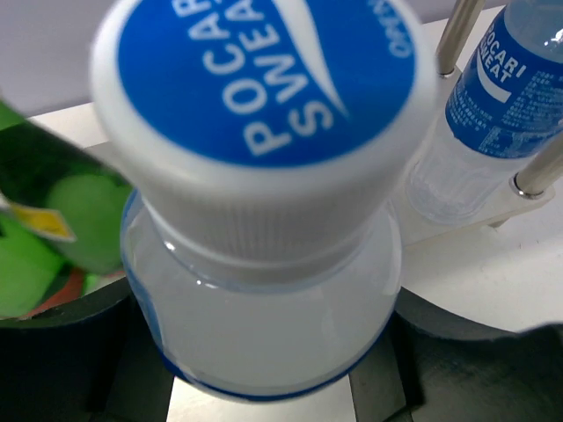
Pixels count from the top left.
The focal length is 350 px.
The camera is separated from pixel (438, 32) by 497 millimetres.
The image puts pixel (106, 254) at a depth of 229 millimetres.
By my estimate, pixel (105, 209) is 207 millimetres from the camera.
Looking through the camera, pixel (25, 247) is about 214 millimetres away.
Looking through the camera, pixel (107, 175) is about 209 millimetres away.
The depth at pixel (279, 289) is 73 millimetres.
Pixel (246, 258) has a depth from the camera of 62 millimetres.
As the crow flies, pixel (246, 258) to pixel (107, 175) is 180 millimetres.
